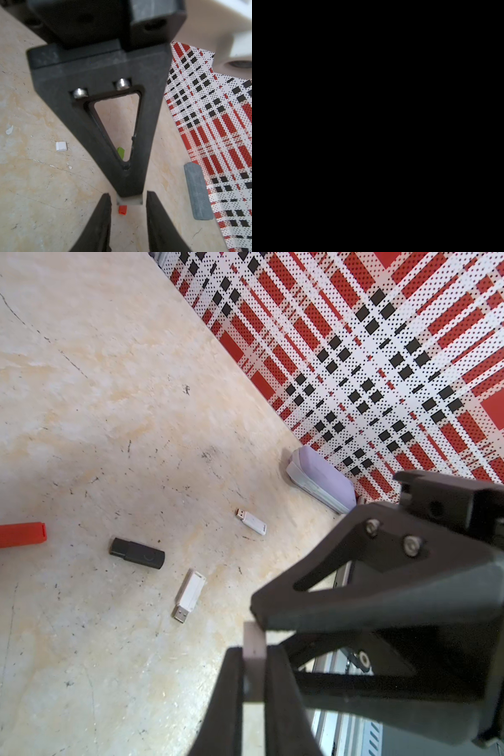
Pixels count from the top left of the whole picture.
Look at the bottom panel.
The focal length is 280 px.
what's the side-to-side gap from the fingers to the black drive seen at (137, 552)
(in millimetres) Roughly is fine. Digits only. Use signs: + is right.
-119
Would the gripper have to move left or right to meet the orange drive seen at (0, 536)?
left
Along the gripper's pointing direction, would the orange drive seen at (0, 536) lie beyond a 240 mm advance?
nope
How far is the small white usb drive seen at (254, 634) from where the fingertips are, in millimetres? Roughly is fine. Digits only.
8
How far in front of the tool tip does the black drive seen at (137, 552) sit along the tool axis, ignoring sideways offset, in millimetres? Roughly is fine. Digits only.
176
